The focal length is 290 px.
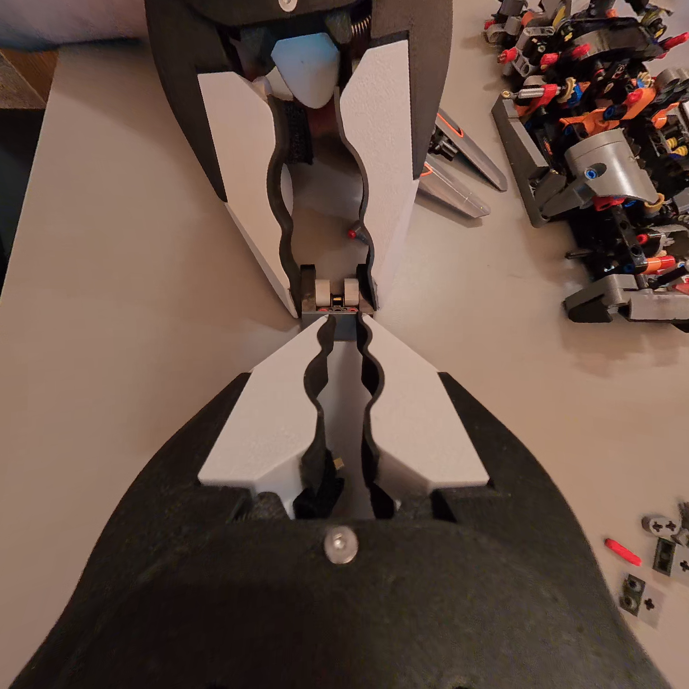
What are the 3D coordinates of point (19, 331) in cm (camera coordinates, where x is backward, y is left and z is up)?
(-15.3, 17.3, 0.7)

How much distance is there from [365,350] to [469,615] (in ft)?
0.243

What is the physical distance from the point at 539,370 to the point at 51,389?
0.262 metres

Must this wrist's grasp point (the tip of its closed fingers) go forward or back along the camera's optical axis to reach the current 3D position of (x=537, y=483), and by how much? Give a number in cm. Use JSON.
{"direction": "back", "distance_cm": 8.9}

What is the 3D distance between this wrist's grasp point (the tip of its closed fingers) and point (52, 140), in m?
0.221

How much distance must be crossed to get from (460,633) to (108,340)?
188 millimetres

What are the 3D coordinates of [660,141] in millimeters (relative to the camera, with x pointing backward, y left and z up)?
(-169, -184, 118)

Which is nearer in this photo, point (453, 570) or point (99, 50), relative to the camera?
point (453, 570)

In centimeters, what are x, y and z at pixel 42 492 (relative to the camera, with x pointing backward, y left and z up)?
(-13.6, 14.2, -6.9)

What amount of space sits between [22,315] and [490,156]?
303 millimetres

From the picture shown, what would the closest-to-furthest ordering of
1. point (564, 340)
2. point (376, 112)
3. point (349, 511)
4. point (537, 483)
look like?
point (537, 483) < point (376, 112) < point (349, 511) < point (564, 340)

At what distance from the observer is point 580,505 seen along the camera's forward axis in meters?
0.149

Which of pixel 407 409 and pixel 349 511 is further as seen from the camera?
pixel 349 511

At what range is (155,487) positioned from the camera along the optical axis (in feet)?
0.201

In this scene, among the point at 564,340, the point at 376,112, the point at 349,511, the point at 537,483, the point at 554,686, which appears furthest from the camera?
the point at 564,340

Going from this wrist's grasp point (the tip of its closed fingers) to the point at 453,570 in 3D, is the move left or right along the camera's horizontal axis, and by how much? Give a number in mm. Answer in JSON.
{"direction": "right", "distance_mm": 17}

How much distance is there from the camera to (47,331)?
15.4 centimetres

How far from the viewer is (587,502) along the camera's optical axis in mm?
149

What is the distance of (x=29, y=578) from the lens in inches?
5.00

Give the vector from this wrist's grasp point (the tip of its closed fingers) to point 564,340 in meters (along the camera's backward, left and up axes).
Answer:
(-0.019, -0.130, -0.012)

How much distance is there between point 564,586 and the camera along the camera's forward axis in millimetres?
48

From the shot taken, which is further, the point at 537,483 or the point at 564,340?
the point at 564,340

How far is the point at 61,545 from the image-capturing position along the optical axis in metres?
0.131

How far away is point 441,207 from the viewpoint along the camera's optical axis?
7.48 inches

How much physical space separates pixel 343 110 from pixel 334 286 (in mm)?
84

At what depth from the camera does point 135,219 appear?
0.174 meters

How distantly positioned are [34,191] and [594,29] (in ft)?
1.178
